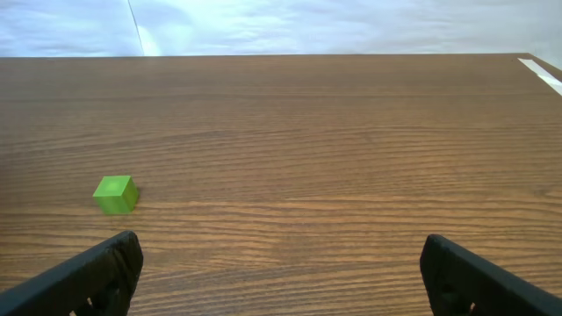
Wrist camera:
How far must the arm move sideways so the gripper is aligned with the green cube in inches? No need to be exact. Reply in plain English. Roughly 6 inches left for the green cube.
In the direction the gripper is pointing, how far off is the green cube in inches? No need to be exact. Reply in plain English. 6 inches.
